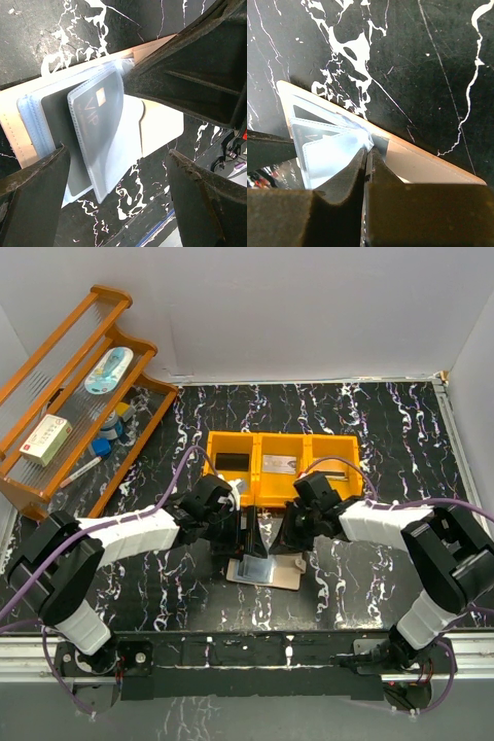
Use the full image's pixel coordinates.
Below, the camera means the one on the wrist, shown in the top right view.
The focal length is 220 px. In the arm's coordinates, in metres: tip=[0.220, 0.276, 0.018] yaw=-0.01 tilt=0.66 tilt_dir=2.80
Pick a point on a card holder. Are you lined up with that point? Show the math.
Card holder: pixel (428, 166)
Going straight down, the gripper lands at: (372, 147)
Error right in the picture ~ 0.041 m
Error up in the picture ~ 0.011 m (measured in the arm's xy plane; from this camera angle, the point appears below the landing spot)
Picture right, in the arm's axes = (cos(yaw), sin(yaw)) = (cos(-0.01), sin(-0.01)) = (1.000, -0.010)
Picture up, in the arm's axes = (-sin(yaw), cos(yaw)) = (0.010, 1.000)
Move = error right * picture right + error up * picture up = 0.041 * (1.000, -0.010) + 0.011 * (0.010, 1.000) = (0.041, 0.011) m
Target = tip + move = (0.220, 0.276) + (0.041, 0.011) = (0.261, 0.287) m
Length of the move = sqrt(0.041**2 + 0.011**2) = 0.042 m
Lined up (within 0.02 m)? 0.042 >= 0.02, so no
